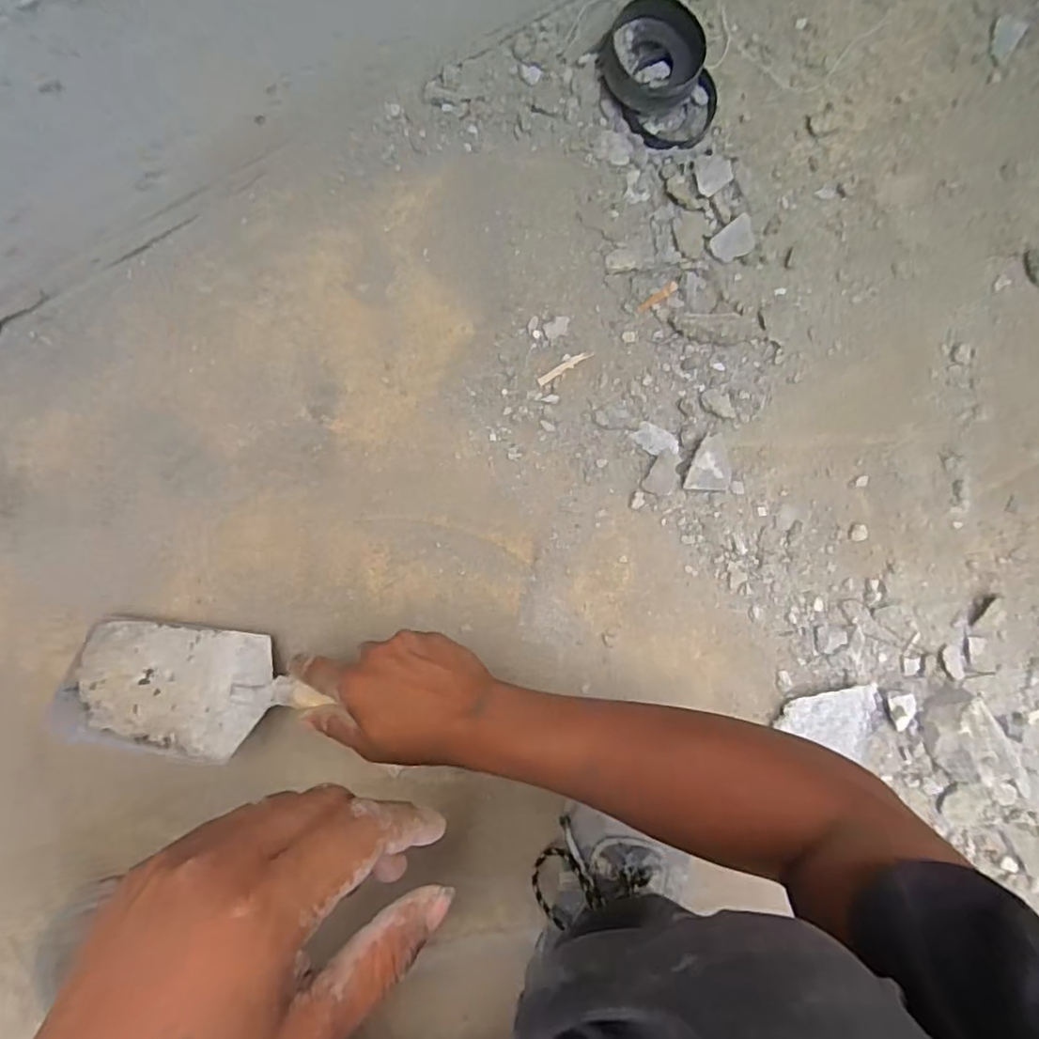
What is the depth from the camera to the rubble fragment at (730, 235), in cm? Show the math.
Edges: (710, 253), (751, 222)
Actual size across the view ≈ 4.7 cm
Size in the image = √((751 − 710)² + (253 − 222)²) = 51 px
Focal length ≈ 600 px
Distance from the camera = focal length × actual size / size in the image = 600 × 4.7 / 51 = 55.3 cm
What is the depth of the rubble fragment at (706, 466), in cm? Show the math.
Edges: (708, 434), (708, 492)
Actual size across the view ≈ 5.1 cm
Size in the image = 492 − 434 = 58 px
Distance from the camera = focal length × actual size / size in the image = 600 × 5.1 / 58 = 52.8 cm
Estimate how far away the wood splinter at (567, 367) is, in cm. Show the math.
Edges: (538, 385), (587, 353)
Actual size across the view ≈ 5.2 cm
Size in the image = √((587 − 538)² + (385 − 353)²) = 59 px
Distance from the camera = focal length × actual size / size in the image = 600 × 5.2 / 59 = 52.9 cm
